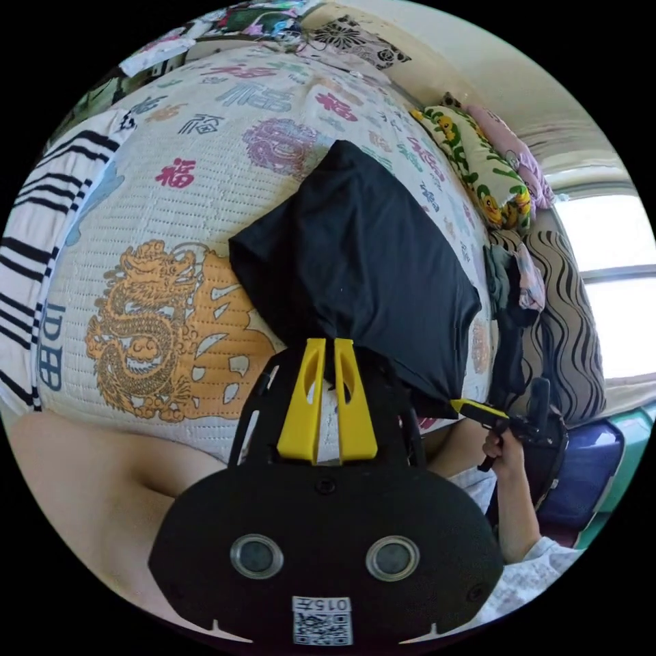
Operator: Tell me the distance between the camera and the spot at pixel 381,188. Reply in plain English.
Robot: Around 229 mm.
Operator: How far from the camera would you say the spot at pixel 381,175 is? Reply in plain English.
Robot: Depth: 228 mm.
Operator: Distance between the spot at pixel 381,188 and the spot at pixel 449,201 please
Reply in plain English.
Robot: Looks like 438 mm.
